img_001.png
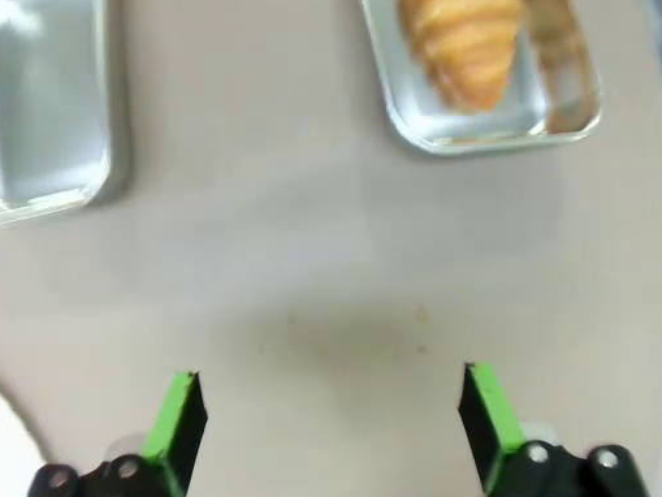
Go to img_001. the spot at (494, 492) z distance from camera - 81 mm.
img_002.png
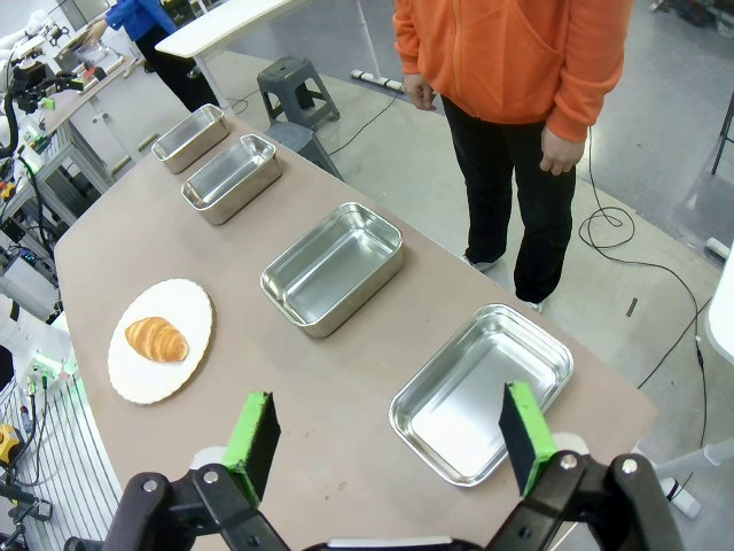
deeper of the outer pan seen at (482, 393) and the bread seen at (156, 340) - The bread.
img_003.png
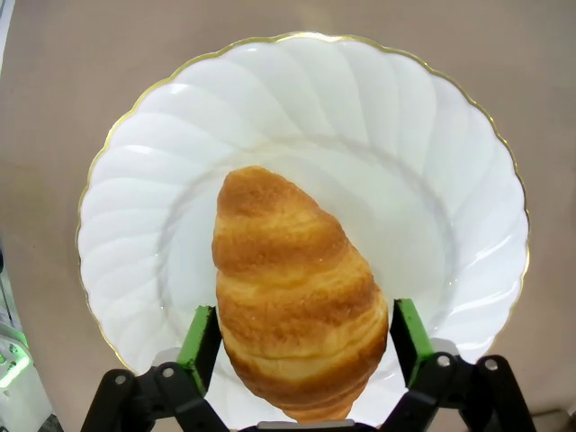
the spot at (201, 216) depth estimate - 132 mm.
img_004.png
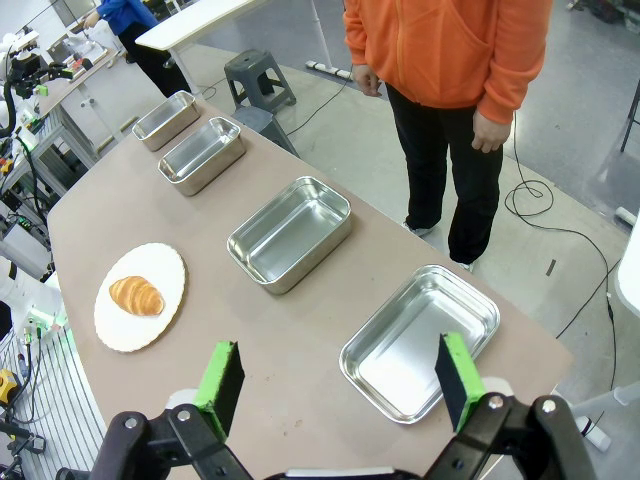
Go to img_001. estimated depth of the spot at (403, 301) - 278 mm.
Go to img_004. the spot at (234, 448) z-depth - 434 mm.
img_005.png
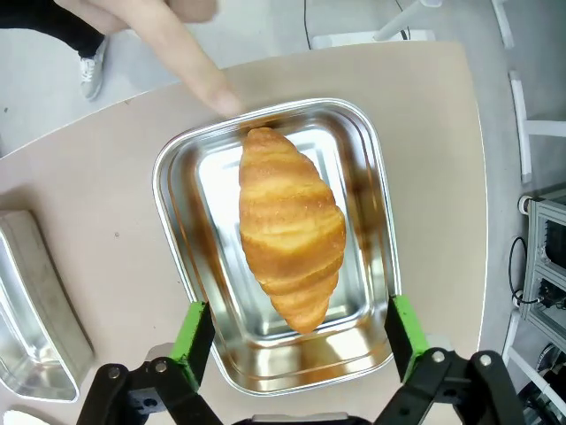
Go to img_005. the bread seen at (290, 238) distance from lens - 181 mm.
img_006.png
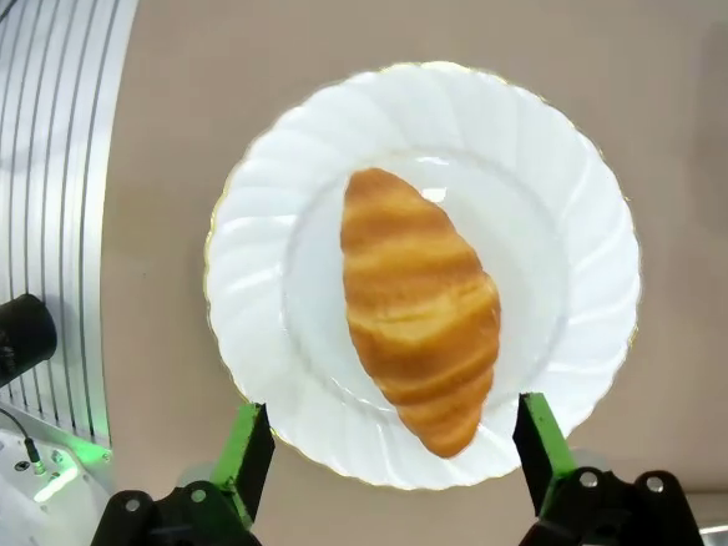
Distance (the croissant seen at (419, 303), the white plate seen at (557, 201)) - 87 mm.
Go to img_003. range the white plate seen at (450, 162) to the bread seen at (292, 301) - 83 mm.
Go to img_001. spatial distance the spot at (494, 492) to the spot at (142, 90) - 277 mm.
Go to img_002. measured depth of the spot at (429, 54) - 714 mm.
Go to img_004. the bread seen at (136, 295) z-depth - 571 mm.
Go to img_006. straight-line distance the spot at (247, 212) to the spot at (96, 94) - 300 mm.
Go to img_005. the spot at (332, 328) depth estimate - 252 mm.
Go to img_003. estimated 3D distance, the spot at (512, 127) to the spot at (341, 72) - 88 mm.
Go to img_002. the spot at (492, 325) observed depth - 466 mm.
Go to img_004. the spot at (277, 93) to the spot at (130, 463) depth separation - 2251 mm.
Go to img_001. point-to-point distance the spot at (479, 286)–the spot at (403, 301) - 49 mm.
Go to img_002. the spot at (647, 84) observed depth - 1845 mm.
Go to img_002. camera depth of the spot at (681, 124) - 1632 mm.
